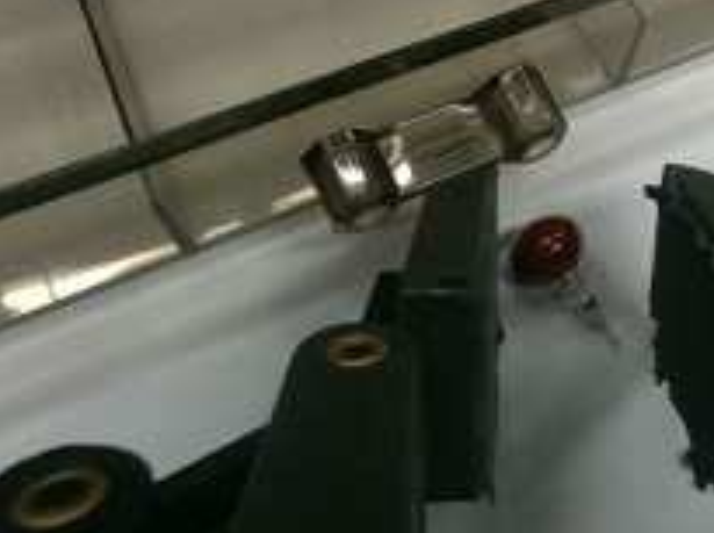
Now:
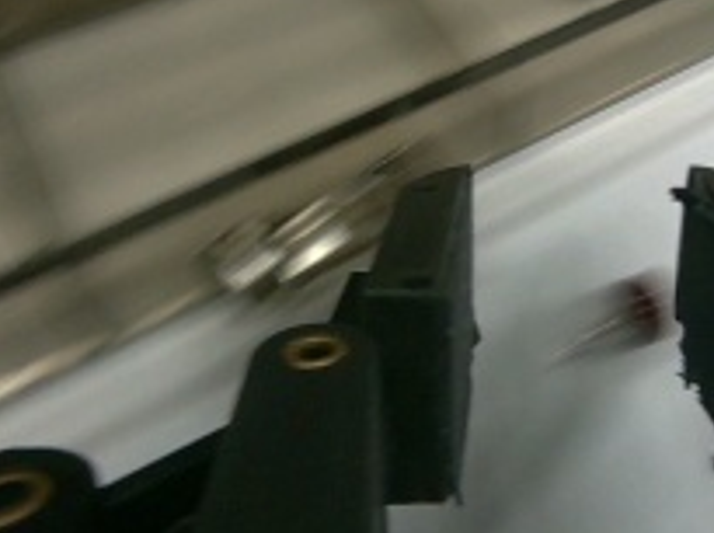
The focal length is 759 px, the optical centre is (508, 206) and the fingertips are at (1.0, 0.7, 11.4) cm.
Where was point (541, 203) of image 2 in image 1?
[639, 147]
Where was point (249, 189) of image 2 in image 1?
[332, 102]
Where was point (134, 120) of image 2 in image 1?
[211, 15]
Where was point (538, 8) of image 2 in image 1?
out of view
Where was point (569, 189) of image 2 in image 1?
[671, 134]
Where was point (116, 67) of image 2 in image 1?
out of view
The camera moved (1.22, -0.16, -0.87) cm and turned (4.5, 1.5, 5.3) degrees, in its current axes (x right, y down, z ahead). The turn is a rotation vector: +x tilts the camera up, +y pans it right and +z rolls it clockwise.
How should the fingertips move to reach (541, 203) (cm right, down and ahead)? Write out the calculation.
Match in image 1: (639, 147)
Lens distortion: small
Without the rotation = (639, 147) rotated by (-4.5, -1.5, -5.3) degrees = (615, 196)
Parallax in x = 615 − 541 = 74 px
Pixels from centre = 615 − 508 = 107 px
Depth = (focal length × move right − pixels from centre × move ahead) ÷ parallax = (759 × 1.22 − 107 × (-0.87)) ÷ 74 = (925.98 − (-93.09)) ÷ 74 = 1019.07 ÷ 74 = 13.8 cm
Right of the camera = (x − centre x) × depth ÷ focal length = (541 − 508) × 13.8 ÷ 759 = 0.6 cm
Down from the camera = (y − centre y) × depth ÷ focal length = (203 − 206) × 13.8 ÷ 759 = -0.1 cm
From the fingertips = (right, down, depth) − fingertips = (0.6, -0.1, 13.8) − (1.0, 0.7, 11.4) = (-0.4, -0.8, 2.4) cm
Would closing now pinch that exact spot? no
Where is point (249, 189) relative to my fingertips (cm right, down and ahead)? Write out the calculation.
Match in image 1: (332, 102)
Lens distortion: small
Without the rotation = (332, 102) rotated by (-4.5, -1.5, -5.3) degrees = (306, 179)
Parallax in x = 306 − 249 = 57 px
Pixels from centre = 306 − 508 = -202 px
Depth = (focal length × move right − pixels from centre × move ahead) ÷ parallax = (759 × 1.22 − (-202) × (-0.87)) ÷ 57 = (925.98 − 175.74) ÷ 57 = 750.24 ÷ 57 = 13.2 cm
Right of the camera = (x − centre x) × depth ÷ focal length = (249 − 508) × 13.2 ÷ 759 = -4.5 cm
Down from the camera = (y − centre y) × depth ÷ focal length = (189 − 206) × 13.2 ÷ 759 = -0.3 cm
From the fingertips = (right, down, depth) − fingertips = (-4.5, -0.3, 13.2) − (1.0, 0.7, 11.4) = (-5.5, -1.0, 1.8) cm
Would closing now pinch that exact spot? no
